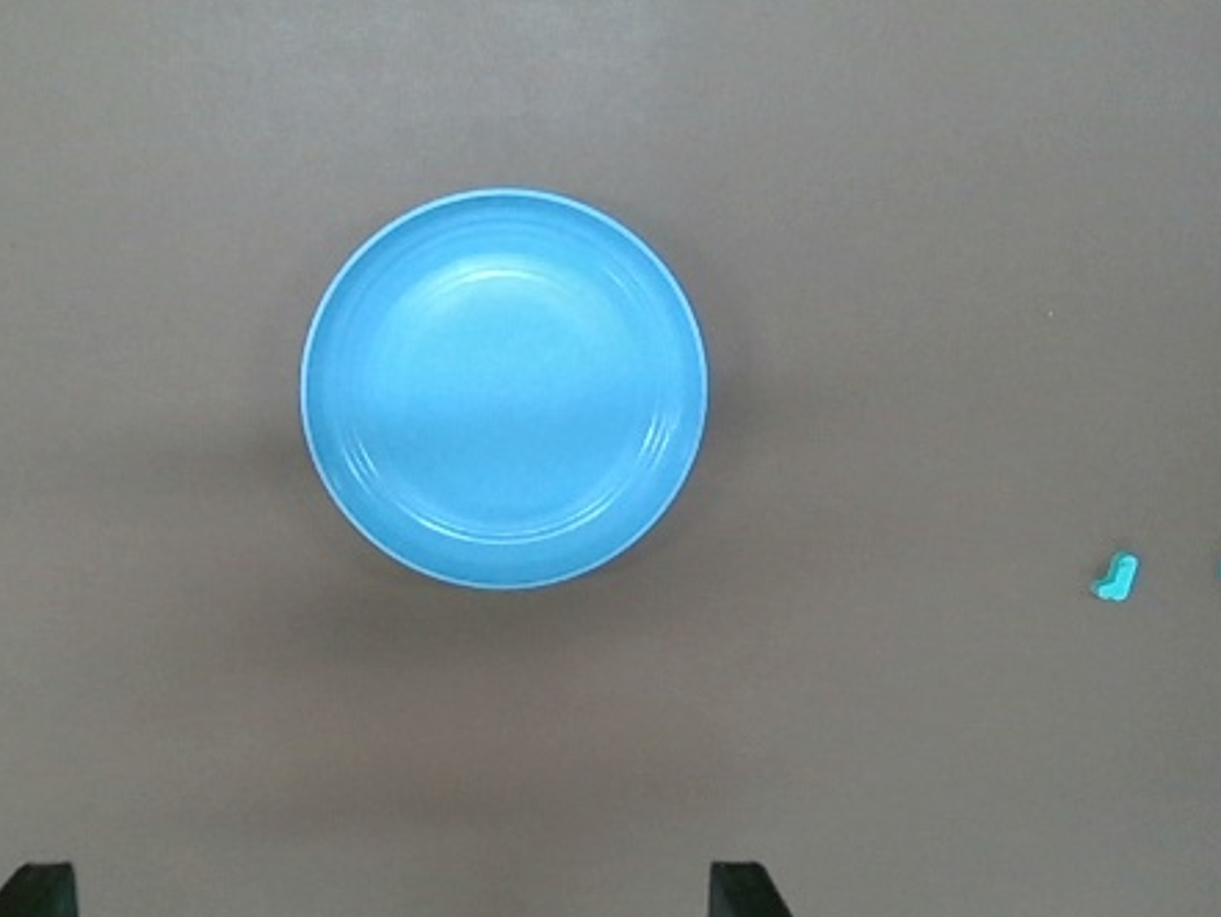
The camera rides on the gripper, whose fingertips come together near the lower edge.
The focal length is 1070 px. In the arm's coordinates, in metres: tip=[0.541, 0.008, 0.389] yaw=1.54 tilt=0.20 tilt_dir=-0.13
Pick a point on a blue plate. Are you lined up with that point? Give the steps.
Blue plate: pixel (501, 357)
Where the gripper would land: (457, 386)
Error right in the image ≈ 0.023 m
Error up in the image ≈ 0.014 m
Image right, in the arm's axes = (cos(yaw), sin(yaw)) = (cos(1.54), sin(1.54)) = (0.031, 1.000)
Image up, in the arm's axes = (-sin(yaw), cos(yaw)) = (-1.000, 0.031)
Move = error right * image right + error up * image up = 0.023 * (0.031, 1.000) + 0.014 * (-1.000, 0.031) = (-0.013, 0.023) m
Goal = tip + move = (0.541, 0.008) + (-0.013, 0.023) = (0.528, 0.031) m
Length of the move = sqrt((-0.013)^2 + 0.023^2) = 0.026 m
Lined up (within 0.02 m)? 0.026 >= 0.02, so no
